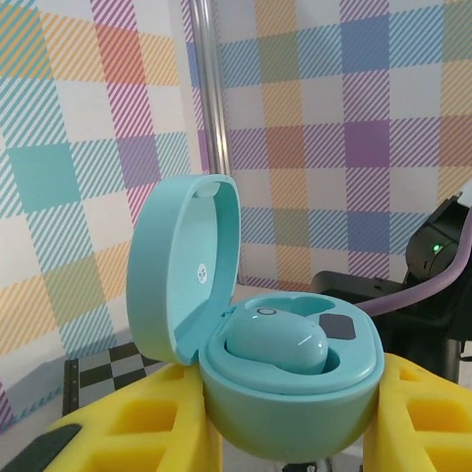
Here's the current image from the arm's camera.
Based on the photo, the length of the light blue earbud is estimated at 2.0 cm.
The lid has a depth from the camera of 8.6 cm.
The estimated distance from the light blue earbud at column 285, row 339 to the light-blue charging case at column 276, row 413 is 1.3 cm.
